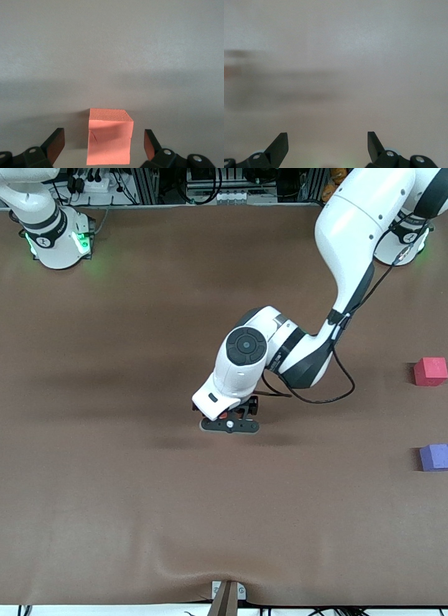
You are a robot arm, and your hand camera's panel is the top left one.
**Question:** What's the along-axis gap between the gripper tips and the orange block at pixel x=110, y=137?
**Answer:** 0.3 in.

